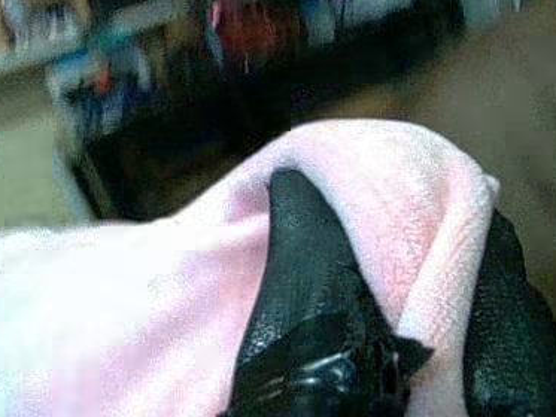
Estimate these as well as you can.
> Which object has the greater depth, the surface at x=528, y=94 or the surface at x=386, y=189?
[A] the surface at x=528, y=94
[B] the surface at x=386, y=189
A
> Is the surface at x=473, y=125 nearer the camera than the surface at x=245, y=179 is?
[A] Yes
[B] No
B
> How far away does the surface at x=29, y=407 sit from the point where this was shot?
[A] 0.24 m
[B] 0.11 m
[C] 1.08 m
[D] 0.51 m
B
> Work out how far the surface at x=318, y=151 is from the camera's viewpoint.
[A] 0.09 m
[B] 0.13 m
A
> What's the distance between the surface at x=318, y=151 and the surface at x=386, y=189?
0.02 m
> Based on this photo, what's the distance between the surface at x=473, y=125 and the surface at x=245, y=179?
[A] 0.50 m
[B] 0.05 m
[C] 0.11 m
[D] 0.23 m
A
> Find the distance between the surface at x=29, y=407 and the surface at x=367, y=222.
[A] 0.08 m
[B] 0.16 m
A
